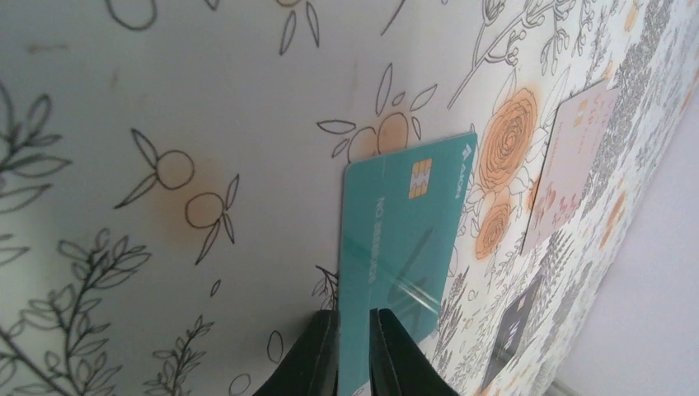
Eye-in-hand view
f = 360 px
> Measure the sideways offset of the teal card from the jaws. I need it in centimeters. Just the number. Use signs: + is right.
1.3
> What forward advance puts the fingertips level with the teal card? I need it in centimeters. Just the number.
1.9
